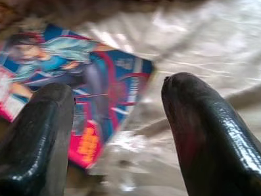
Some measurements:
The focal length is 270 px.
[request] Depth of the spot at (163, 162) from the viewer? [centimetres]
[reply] 26.1
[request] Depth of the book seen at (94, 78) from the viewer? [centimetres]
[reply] 30.6
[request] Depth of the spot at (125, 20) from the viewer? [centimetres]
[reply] 38.7
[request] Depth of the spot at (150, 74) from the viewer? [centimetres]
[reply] 30.4
